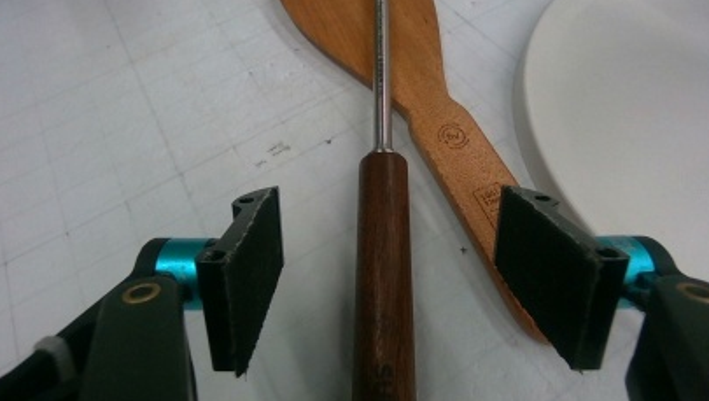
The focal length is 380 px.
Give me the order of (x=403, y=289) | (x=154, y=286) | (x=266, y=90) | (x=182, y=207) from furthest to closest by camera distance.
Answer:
1. (x=266, y=90)
2. (x=182, y=207)
3. (x=403, y=289)
4. (x=154, y=286)

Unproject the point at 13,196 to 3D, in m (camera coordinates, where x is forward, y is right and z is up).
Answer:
(0.157, -0.143, 0.001)

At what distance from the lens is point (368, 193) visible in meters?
0.126

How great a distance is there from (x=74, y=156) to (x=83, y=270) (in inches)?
2.20

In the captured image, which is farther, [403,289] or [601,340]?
[403,289]

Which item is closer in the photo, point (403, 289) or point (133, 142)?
point (403, 289)

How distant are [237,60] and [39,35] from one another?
11.9cm

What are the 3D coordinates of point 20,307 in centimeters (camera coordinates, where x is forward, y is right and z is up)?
(13.5, -12.0, -3.8)

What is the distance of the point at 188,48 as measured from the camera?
0.191 metres

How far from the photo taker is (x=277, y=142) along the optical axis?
0.160 m

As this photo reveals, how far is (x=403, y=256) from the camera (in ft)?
0.382

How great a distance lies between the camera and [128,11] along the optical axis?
0.209 m

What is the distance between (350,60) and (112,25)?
0.139 meters

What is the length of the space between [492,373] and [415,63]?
0.124 meters

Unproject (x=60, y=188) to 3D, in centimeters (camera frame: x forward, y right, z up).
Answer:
(15.7, -12.3, 0.5)

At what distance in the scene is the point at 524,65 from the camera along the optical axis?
0.515 feet

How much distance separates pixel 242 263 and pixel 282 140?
0.095 meters

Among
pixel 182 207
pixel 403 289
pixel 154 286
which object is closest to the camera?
pixel 154 286

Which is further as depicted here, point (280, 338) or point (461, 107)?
point (461, 107)

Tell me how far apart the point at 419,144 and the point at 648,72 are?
9.6cm

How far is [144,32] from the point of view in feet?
0.653

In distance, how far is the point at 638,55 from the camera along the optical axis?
0.506 feet

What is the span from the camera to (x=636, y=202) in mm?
126
